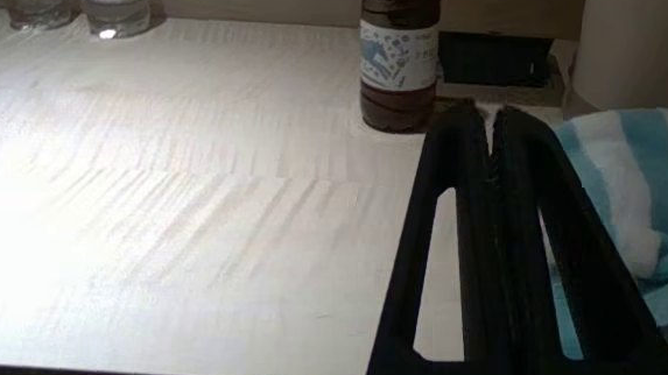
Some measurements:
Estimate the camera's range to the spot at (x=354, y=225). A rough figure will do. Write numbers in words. Five hundred fifteen millimetres
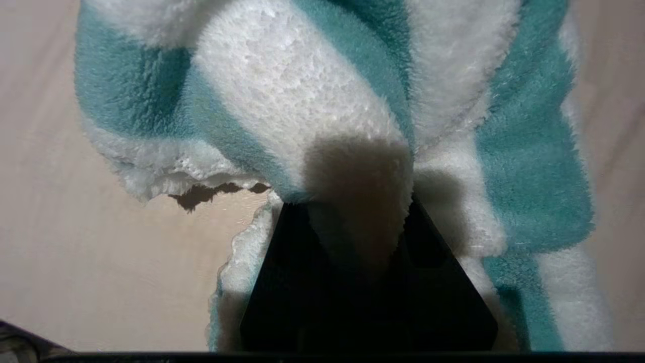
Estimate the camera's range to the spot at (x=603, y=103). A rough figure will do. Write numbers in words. One hundred forty-five millimetres
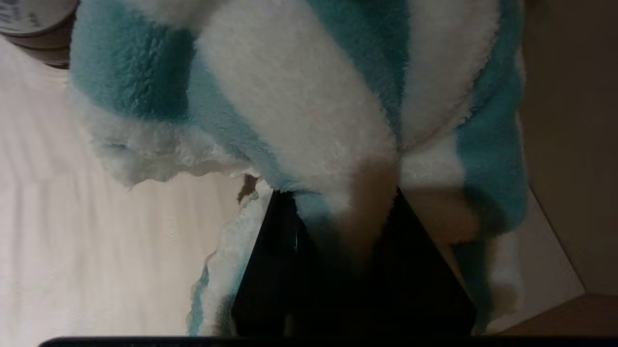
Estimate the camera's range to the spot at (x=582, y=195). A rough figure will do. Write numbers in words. Two hundred millimetres
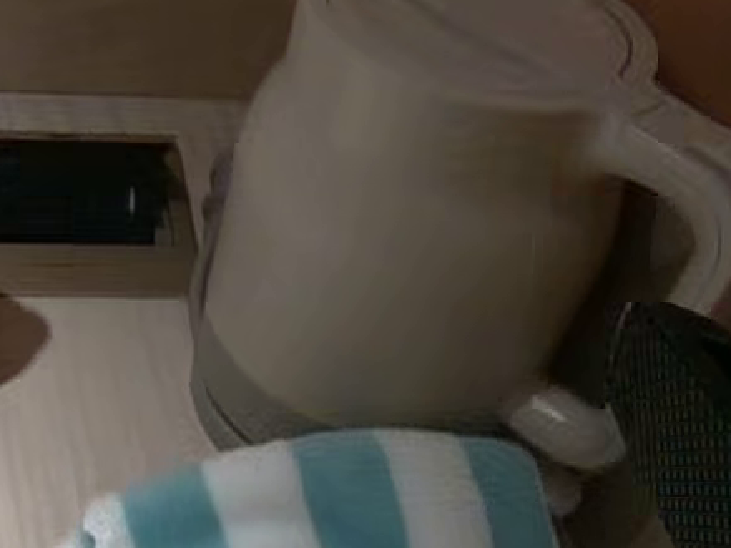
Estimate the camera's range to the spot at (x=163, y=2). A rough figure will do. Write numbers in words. Five hundred ninety-nine millimetres
